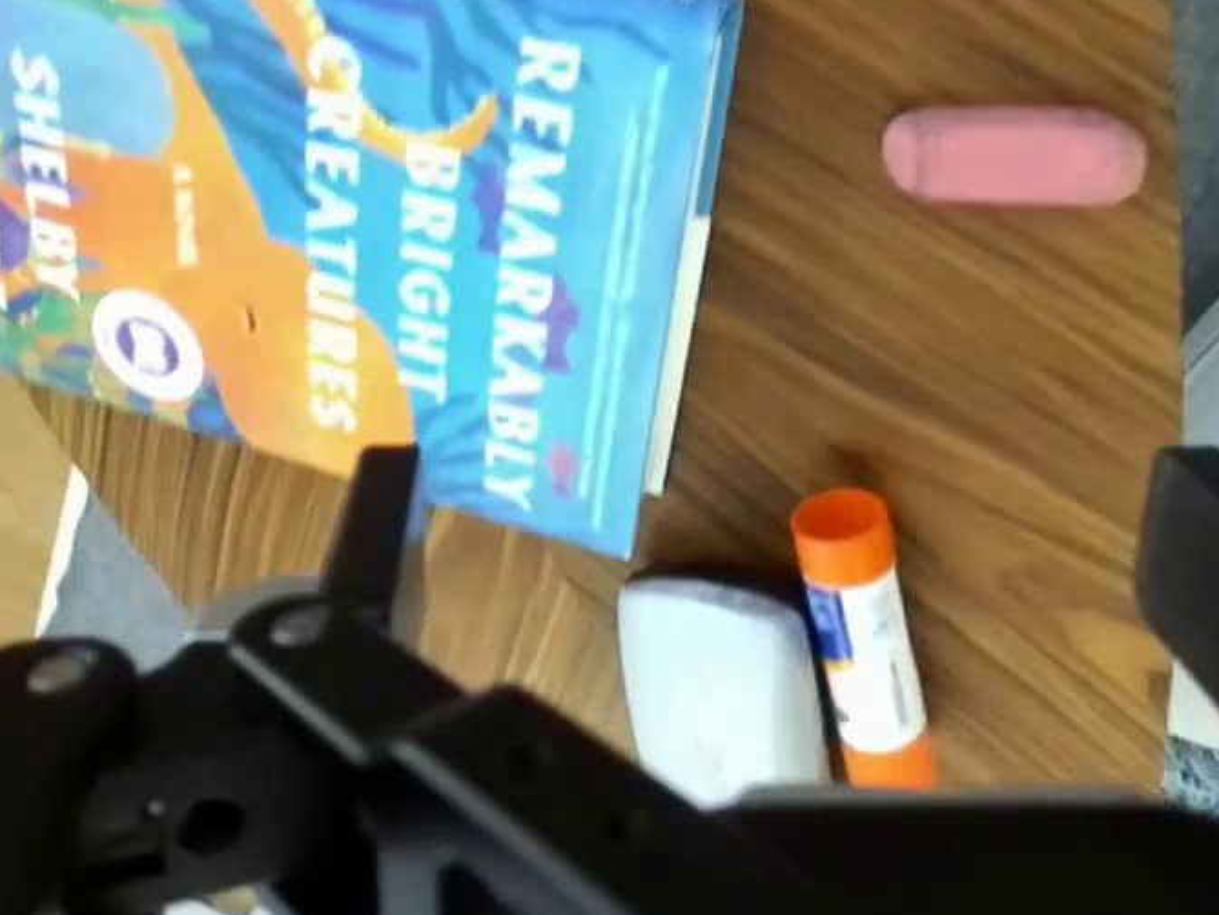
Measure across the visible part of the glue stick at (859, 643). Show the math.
Real span ≈ 2.6 cm
Endpoints: (817, 652), (908, 633)
Span in the image = √((908 - 817)² + (652 - 633)²) = 93 px
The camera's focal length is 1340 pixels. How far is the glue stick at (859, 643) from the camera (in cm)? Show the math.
Distance = focal length × real span / span in the image = 1340 × 2.6 / 93 = 37.5 cm
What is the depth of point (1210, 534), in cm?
14.5
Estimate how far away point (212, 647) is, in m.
0.12
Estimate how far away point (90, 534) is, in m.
1.21
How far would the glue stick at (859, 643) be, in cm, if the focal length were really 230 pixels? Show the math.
Distance = focal length × real span / span in the image = 230 × 2.6 / 93 = 6.4 cm
